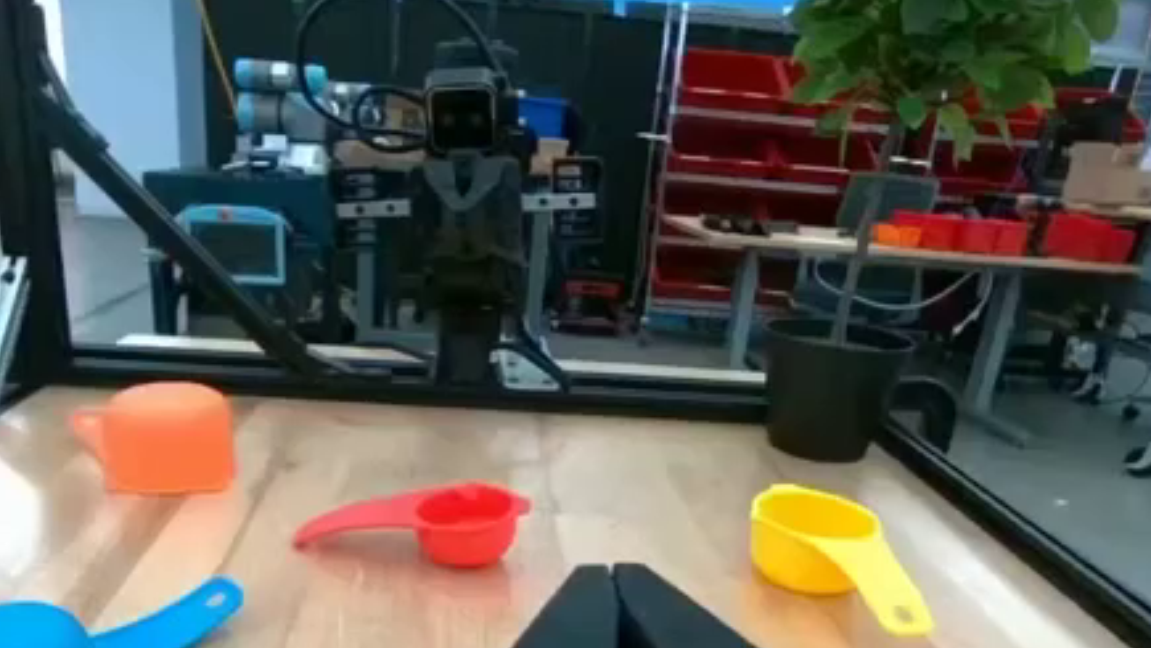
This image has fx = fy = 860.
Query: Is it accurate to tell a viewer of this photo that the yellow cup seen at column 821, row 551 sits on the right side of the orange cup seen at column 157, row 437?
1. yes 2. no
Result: 1
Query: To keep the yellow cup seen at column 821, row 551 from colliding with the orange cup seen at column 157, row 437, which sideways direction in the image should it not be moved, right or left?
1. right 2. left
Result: 2
